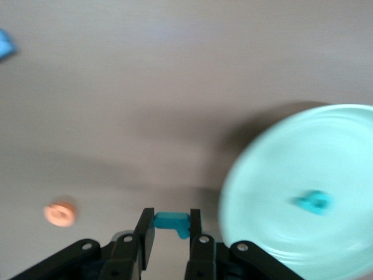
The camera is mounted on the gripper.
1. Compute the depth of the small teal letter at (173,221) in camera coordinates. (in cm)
15.7 cm.
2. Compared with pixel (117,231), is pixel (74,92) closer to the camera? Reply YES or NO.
YES.
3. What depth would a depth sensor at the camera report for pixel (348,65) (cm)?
20.3 cm.
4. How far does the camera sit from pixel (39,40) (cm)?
19.3 cm.
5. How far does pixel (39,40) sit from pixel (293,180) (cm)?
26.9 cm.
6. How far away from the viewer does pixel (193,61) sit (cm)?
20.0 cm.
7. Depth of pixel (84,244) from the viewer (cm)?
11.1 cm.
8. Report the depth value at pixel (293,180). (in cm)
22.8 cm.
